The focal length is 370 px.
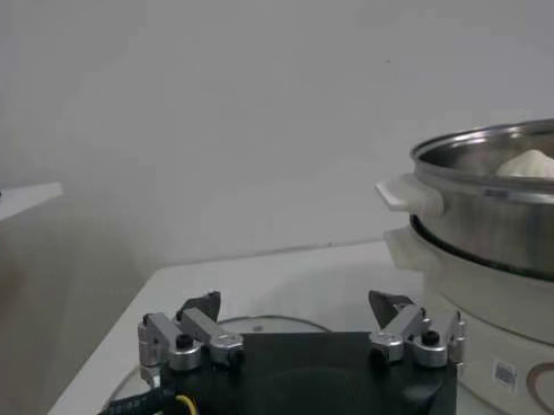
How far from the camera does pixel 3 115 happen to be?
0.653 metres

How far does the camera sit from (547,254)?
0.247 metres

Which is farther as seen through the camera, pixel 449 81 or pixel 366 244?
pixel 366 244

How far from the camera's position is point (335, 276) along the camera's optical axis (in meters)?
0.610

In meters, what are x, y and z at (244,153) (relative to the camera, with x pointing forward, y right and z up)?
(0.675, -0.059, 0.097)

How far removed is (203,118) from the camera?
0.656m

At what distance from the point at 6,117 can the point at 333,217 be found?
2.032 ft

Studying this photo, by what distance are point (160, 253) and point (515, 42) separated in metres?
0.738

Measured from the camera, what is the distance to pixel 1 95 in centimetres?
64.2

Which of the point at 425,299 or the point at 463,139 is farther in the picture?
the point at 463,139

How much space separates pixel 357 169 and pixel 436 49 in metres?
0.238

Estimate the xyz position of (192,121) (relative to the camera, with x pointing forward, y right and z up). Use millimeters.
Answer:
(657, -150, 152)

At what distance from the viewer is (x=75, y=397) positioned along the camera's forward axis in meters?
0.424

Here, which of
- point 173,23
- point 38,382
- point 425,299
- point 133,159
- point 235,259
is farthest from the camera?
point 38,382

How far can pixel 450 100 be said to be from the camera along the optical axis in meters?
0.644

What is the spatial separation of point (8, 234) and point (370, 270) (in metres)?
0.696

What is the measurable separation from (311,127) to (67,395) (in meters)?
0.529

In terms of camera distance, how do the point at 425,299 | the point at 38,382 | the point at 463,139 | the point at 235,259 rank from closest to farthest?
1. the point at 425,299
2. the point at 463,139
3. the point at 235,259
4. the point at 38,382

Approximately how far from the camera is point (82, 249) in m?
0.734

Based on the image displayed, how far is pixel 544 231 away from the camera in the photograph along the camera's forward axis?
0.244 metres

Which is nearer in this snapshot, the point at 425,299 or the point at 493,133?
the point at 425,299

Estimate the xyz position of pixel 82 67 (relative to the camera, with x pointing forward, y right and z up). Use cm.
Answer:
(62.8, -33.0, 23.9)

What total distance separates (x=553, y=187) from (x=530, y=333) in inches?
4.47
